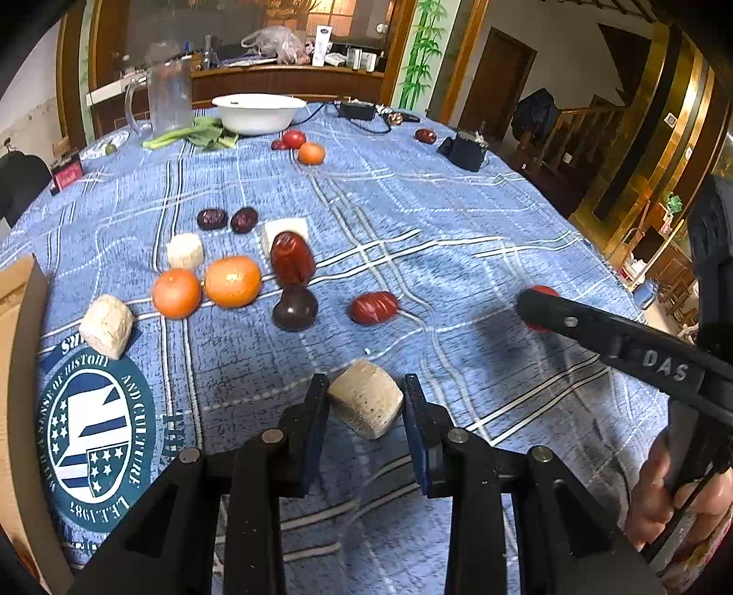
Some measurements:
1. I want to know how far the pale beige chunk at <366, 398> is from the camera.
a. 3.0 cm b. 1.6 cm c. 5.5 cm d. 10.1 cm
d. 10.1 cm
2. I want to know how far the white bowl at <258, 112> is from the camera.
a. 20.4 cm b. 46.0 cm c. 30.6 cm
c. 30.6 cm
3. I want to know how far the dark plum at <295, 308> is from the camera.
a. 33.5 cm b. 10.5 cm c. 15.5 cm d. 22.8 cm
c. 15.5 cm
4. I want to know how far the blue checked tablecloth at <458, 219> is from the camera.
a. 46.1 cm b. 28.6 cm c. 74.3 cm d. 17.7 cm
b. 28.6 cm
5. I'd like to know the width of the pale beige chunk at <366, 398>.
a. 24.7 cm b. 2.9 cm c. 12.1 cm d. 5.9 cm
b. 2.9 cm
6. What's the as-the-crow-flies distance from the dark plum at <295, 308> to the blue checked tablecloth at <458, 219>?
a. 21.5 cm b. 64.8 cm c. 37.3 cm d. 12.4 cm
a. 21.5 cm
